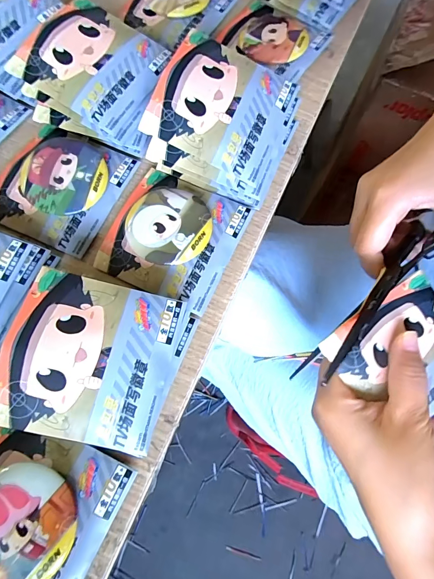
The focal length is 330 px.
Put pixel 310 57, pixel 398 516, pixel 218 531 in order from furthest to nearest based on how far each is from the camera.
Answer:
pixel 218 531 > pixel 310 57 > pixel 398 516

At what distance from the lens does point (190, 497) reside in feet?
2.668

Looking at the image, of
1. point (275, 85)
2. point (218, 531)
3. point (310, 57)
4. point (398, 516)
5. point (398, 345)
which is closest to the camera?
point (398, 516)

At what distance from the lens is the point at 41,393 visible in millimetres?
169

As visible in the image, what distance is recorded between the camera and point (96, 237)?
23.1 cm

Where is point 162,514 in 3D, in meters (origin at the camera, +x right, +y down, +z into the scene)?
(-0.131, 0.535, 0.806)

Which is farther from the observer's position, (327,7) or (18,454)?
(327,7)

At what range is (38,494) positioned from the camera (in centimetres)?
17.1

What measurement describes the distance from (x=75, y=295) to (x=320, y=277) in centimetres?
21.8

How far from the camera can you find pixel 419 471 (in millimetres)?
169

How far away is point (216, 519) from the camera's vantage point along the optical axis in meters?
0.804

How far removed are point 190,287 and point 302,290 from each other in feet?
0.427

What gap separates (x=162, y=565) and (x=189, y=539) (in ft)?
0.259

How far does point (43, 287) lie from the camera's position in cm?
18.2

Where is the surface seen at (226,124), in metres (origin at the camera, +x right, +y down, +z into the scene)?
(0.006, -0.105, 0.211)

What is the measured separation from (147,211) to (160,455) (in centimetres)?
15.0

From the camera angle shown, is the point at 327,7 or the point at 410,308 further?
the point at 327,7

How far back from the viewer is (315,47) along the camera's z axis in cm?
27.7

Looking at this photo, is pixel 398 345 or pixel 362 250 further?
pixel 362 250

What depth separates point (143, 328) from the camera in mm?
184

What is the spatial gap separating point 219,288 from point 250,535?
83.0 cm

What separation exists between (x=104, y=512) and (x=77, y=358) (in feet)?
0.269

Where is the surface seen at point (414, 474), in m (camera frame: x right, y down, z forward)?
(0.100, 0.093, 0.168)
